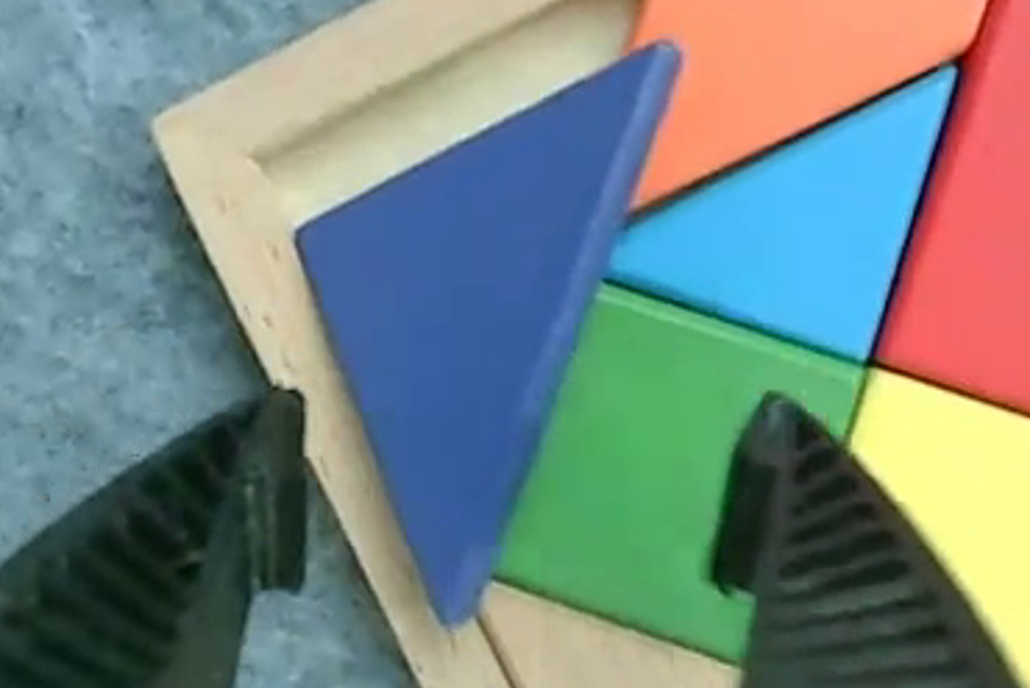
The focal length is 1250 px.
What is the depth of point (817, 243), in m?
0.137
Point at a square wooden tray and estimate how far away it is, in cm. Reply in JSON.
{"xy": [391, 34], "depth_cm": 14.3}
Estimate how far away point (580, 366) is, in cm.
13.9
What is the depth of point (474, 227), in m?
0.138
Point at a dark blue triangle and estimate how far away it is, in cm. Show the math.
Pixel: (474, 288)
Edges: (298, 234), (574, 339)
Apparent size = √((574 − 298)² + (339 − 234)²) = 295 px
True size ≈ 3.3 cm
Distance from the camera = focal length × true size ÷ apparent size = 1250 × 3.3 ÷ 295 = 14.0 cm
